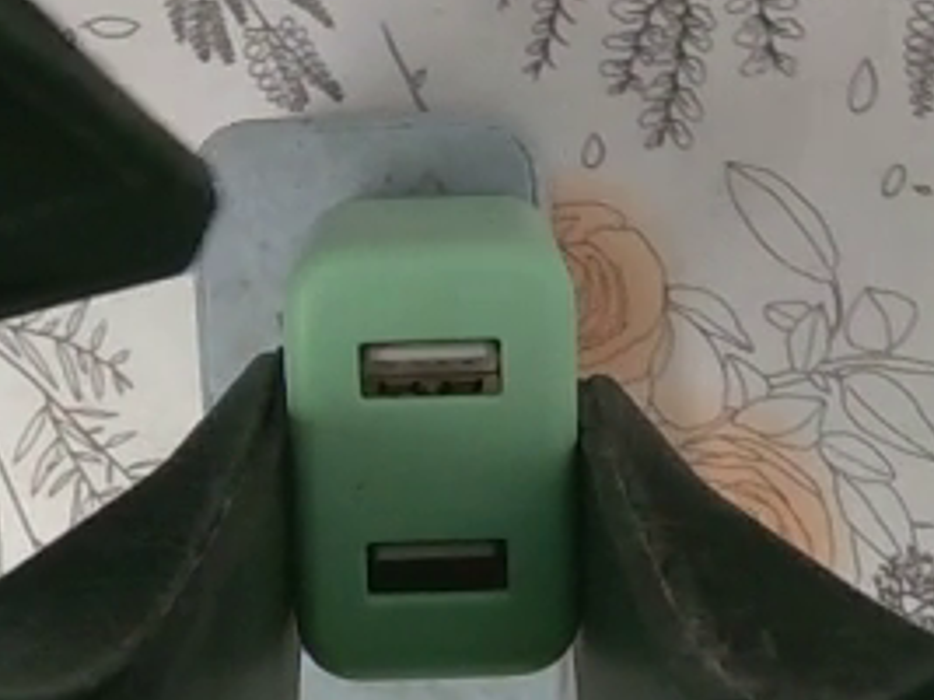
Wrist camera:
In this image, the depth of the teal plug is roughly 12 cm.
